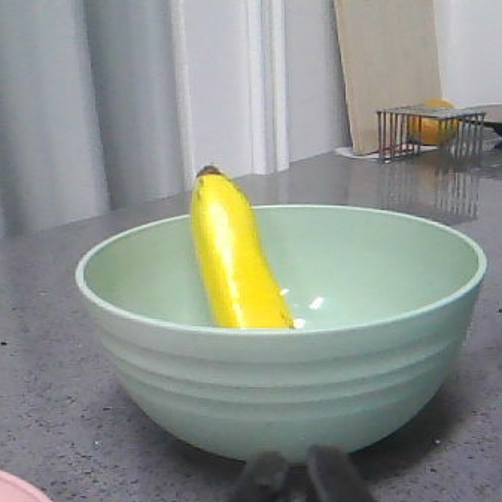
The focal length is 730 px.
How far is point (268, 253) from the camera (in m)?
0.456
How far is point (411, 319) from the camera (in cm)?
28.7
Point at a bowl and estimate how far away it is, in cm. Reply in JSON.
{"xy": [286, 350], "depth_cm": 27.8}
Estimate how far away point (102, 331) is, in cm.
31.9
